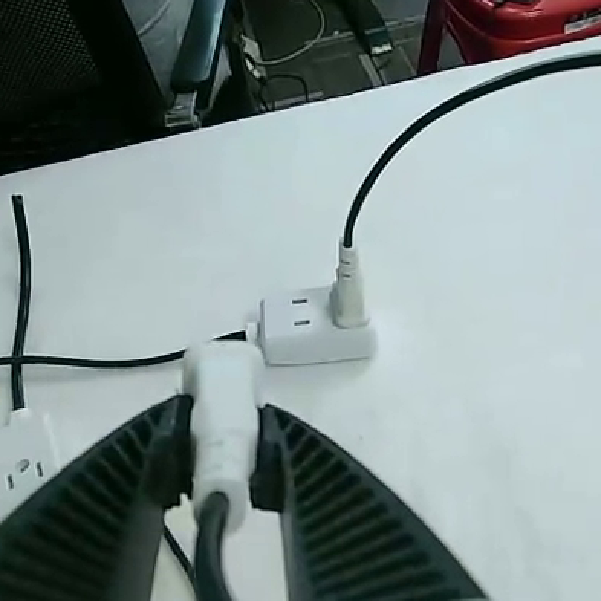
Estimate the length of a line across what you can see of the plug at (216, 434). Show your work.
Physical size ≈ 1.2 cm
Opposite edges: (190, 433), (258, 438)
Size in the image = √((258 − 190)² + (438 − 433)²) = 68 px
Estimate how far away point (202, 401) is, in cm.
13.3
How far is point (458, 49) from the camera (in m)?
0.992
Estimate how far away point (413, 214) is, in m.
0.341
